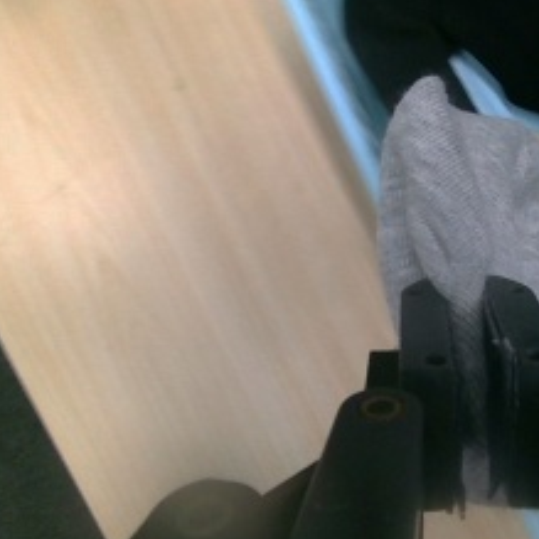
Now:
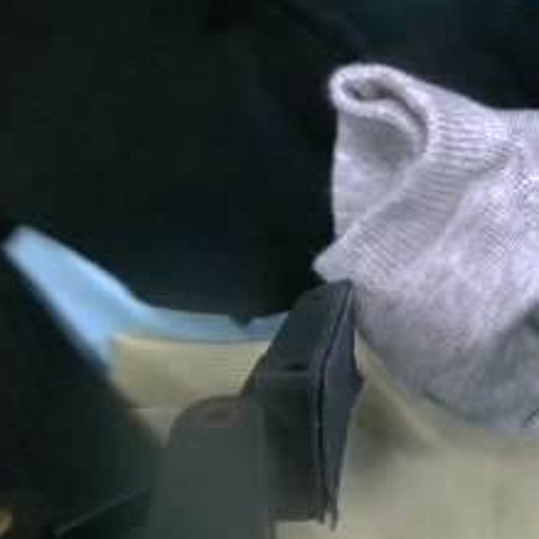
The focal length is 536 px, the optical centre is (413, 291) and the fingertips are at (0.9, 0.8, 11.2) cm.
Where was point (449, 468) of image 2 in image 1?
out of view
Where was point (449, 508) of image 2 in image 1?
out of view
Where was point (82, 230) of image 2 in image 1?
[496, 57]
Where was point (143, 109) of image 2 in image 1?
out of view
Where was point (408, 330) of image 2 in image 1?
out of view
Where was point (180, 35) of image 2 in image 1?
out of view
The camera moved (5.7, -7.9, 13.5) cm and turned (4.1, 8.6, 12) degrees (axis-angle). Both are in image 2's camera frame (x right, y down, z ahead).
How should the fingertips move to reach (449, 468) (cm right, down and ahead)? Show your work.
Match in image 1: out of view, so can't triangulate
Estimated depth: about 14.1 cm
Right of the camera = (x - centre x) * depth / focal length = (449 - 413) * 14.1 / 536 = 0.9 cm
Down from the camera = (y - centre y) * depth / focal length = (468 - 291) * 14.1 / 536 = 4.7 cm
From the fingertips = (right, down, depth) - fingertips = (0.9, 4.7, 14.1) - (0.9, 0.8, 11.2) = (0.0, 3.9, 2.9) cm
If I closed now, would that point be between the fingertips? no
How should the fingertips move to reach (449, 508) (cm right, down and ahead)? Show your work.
Match in image 1: out of view, so can't triangulate
Estimated depth: about 14.2 cm
Right of the camera = (x - centre x) * depth / focal length = (449 - 413) * 14.2 / 536 = 1.0 cm
Down from the camera = (y - centre y) * depth / focal length = (508 - 291) * 14.2 / 536 = 5.7 cm
From the fingertips = (right, down, depth) - fingertips = (1.0, 5.7, 14.2) - (0.9, 0.8, 11.2) = (0.1, 4.9, 3.0) cm
If I closed now, would that point be between the fingertips? no
